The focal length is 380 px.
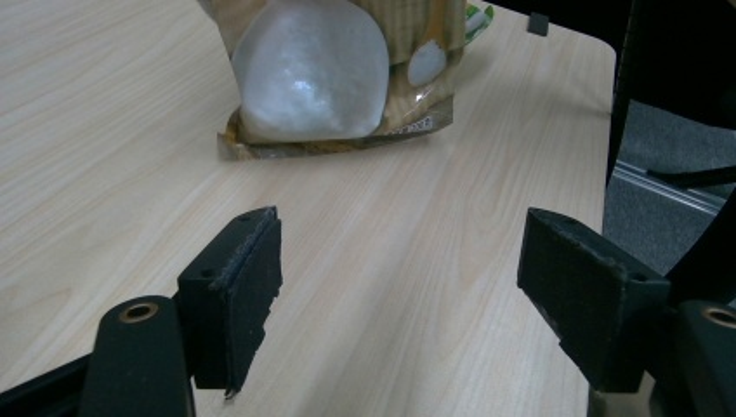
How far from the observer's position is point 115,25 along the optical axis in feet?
1.015

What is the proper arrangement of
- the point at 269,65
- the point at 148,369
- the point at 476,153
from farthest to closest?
the point at 476,153 → the point at 269,65 → the point at 148,369

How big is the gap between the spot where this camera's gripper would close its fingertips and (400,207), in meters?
0.114

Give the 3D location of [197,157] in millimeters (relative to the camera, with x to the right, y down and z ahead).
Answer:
(-106, -32, 233)

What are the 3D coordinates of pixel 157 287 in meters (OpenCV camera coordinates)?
(-0.102, 0.038, 0.180)

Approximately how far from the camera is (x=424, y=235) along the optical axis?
217mm

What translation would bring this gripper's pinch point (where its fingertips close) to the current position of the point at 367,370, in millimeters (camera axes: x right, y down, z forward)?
(-10, 65, 55)

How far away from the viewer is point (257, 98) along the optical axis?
0.679ft

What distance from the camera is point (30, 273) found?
0.177 m

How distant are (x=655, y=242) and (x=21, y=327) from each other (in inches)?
52.81

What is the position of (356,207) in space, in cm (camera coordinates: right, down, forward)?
(-0.7, -0.1, 22.4)

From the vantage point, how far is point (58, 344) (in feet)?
0.526

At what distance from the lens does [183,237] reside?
0.199 m

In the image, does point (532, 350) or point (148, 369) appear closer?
point (148, 369)

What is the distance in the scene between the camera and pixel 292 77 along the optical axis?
0.206 m

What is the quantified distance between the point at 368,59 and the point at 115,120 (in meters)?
0.170

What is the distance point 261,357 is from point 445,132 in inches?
7.58

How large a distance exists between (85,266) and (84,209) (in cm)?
3.7

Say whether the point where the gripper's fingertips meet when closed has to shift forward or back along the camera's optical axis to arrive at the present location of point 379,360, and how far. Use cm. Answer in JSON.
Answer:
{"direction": "forward", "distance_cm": 5.8}

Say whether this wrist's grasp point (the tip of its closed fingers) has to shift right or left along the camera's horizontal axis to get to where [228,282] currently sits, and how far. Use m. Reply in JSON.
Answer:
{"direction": "left", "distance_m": 0.035}

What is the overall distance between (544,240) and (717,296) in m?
0.439

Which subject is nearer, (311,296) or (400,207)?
(311,296)

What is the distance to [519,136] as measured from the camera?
0.929 ft

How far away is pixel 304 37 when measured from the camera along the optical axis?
0.651 feet

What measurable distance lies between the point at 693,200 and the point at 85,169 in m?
1.555

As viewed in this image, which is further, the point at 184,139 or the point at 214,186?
the point at 184,139

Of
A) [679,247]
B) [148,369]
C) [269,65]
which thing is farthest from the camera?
[679,247]
